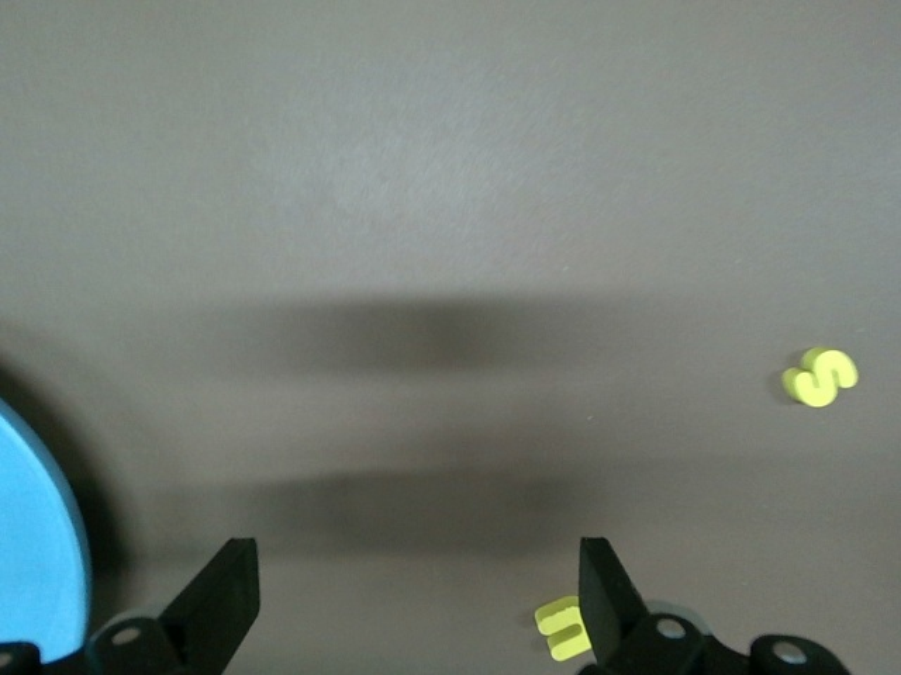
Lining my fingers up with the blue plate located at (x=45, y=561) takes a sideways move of 15.0 cm left.
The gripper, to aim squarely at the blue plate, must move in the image down.
